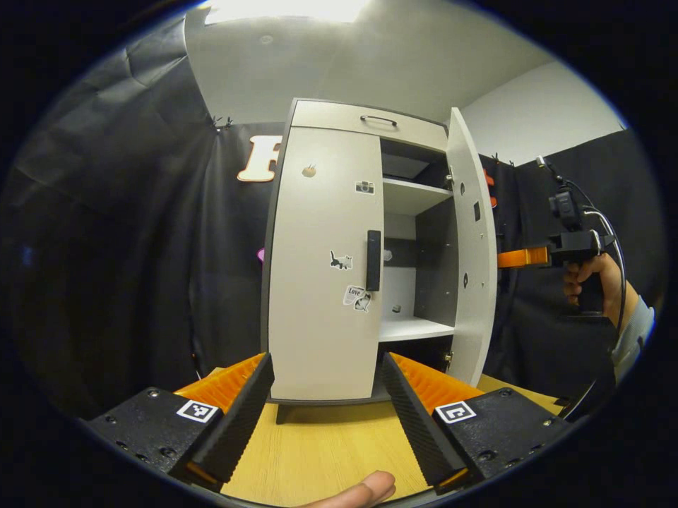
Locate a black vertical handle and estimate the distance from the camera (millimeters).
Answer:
[373,260], 464 millimeters

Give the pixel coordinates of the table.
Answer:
[316, 451]

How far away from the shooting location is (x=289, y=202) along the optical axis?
48.0 centimetres

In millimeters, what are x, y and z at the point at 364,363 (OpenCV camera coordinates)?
(62, 293, 477)

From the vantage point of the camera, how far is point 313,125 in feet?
1.724

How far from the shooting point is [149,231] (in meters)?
0.514

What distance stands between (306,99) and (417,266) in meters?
0.775

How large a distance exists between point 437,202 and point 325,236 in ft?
1.382

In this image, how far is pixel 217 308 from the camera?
2.666 ft

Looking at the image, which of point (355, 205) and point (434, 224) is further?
point (434, 224)

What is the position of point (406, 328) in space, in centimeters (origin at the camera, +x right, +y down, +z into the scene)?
(19.7, 24.3, 60.0)

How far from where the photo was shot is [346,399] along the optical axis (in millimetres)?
469

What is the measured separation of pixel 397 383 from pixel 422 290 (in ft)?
2.371

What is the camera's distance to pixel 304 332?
45.9cm

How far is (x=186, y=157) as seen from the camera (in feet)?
2.170

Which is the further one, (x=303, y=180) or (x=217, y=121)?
(x=217, y=121)

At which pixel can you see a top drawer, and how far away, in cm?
[372, 121], 56.6 cm

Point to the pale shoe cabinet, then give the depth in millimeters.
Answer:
[319,261], 478 millimeters

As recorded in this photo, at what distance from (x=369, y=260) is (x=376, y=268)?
2.4 centimetres

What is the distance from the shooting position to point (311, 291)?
1.538 ft
